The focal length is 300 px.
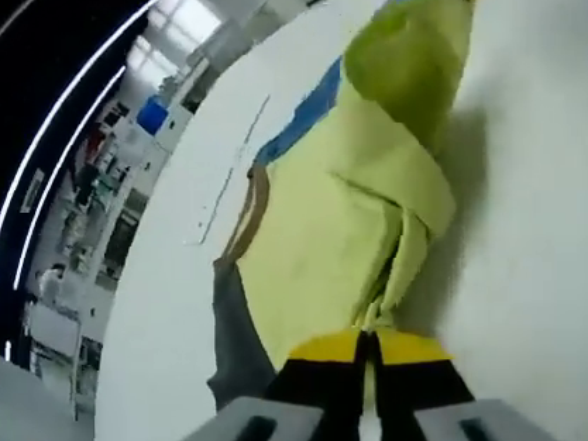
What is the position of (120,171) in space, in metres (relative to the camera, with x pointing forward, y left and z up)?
(5.048, 3.447, 0.872)

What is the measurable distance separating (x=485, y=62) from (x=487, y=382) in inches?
10.02

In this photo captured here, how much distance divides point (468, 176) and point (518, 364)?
0.12 meters

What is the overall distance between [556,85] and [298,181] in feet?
0.84

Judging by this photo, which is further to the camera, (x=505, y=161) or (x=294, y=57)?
(x=294, y=57)

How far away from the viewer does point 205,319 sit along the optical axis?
0.34m

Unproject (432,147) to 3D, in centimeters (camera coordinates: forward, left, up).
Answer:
(18.5, -9.4, 5.1)

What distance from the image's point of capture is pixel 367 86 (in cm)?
16.1

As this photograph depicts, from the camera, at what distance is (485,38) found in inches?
8.15

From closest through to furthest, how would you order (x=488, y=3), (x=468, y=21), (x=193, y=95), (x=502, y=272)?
(x=502, y=272)
(x=468, y=21)
(x=488, y=3)
(x=193, y=95)

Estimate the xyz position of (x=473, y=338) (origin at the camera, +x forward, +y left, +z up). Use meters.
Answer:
(0.130, -0.092, -0.066)

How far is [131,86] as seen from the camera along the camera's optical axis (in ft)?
18.79

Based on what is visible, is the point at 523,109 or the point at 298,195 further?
the point at 298,195

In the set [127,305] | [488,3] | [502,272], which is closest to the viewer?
[502,272]

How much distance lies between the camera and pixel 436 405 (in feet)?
0.19

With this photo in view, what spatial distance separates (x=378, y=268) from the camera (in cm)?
16.9

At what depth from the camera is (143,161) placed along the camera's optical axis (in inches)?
82.64

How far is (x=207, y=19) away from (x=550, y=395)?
5978 mm

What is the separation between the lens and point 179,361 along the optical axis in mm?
347

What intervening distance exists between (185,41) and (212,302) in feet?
20.54

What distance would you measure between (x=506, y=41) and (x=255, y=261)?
1.081 ft

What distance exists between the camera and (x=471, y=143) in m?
0.18
